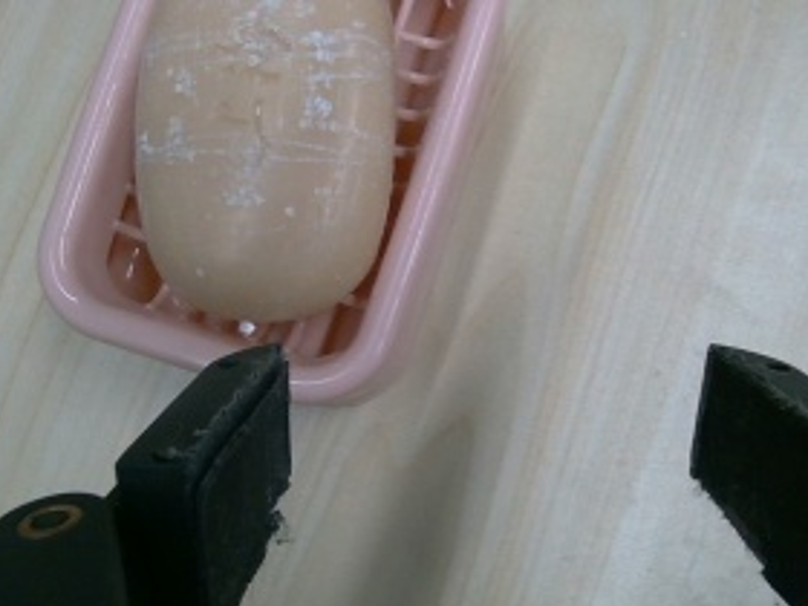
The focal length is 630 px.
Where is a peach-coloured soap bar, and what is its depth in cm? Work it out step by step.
Pixel: (266, 122)
Edges: (137, 160), (391, 160)
Apparent size = 391 - 137 = 254 px
Physical size ≈ 5.4 cm
Depth = focal length · physical size / apparent size = 630 · 5.4 / 254 = 13.4 cm
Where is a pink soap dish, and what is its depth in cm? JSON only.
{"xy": [445, 64], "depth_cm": 14.3}
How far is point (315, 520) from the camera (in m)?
0.17
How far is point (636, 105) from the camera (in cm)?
17.2
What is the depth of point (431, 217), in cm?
13.9
